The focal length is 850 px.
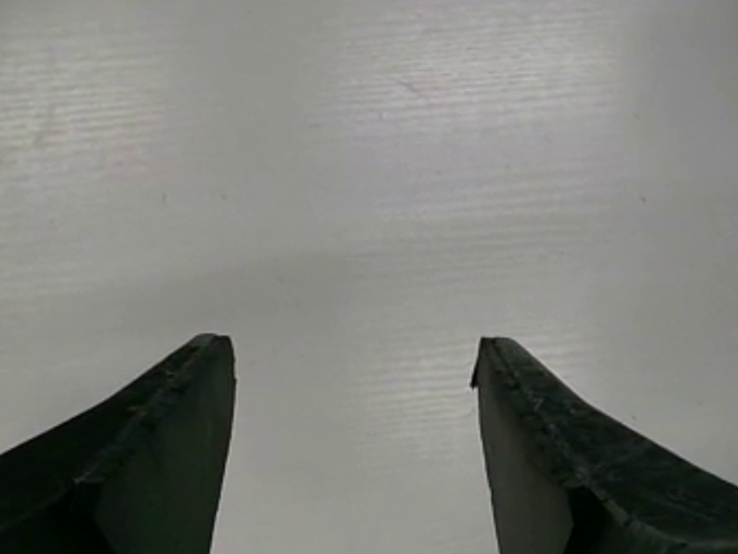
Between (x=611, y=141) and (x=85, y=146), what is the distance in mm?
218

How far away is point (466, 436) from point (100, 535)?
29.5 centimetres

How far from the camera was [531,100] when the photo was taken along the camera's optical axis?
357 millimetres

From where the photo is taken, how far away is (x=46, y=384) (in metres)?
0.329

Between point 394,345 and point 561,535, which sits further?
point 394,345

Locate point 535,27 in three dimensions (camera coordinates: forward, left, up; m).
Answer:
(0.354, -0.070, 0.106)

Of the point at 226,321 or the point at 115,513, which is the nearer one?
the point at 115,513

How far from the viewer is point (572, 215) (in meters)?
0.365

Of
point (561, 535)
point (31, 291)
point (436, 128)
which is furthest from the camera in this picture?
point (436, 128)

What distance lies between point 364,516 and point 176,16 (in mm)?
217

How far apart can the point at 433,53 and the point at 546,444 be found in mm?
276

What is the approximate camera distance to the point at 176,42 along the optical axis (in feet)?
1.071

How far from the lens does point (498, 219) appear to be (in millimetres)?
359

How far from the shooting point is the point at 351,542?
1.179ft

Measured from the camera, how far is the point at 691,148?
37.3 cm

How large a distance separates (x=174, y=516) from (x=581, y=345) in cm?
28.8

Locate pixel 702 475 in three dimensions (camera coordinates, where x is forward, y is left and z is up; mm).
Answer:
(86, -34, -20)

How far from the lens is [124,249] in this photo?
33.0cm

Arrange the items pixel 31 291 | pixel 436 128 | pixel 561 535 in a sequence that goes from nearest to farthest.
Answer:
pixel 561 535, pixel 31 291, pixel 436 128

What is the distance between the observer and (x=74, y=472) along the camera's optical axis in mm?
87

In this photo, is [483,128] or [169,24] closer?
[169,24]

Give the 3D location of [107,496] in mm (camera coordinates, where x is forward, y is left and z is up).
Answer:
(83, 26, -21)

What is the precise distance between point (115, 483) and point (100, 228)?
25.7 centimetres
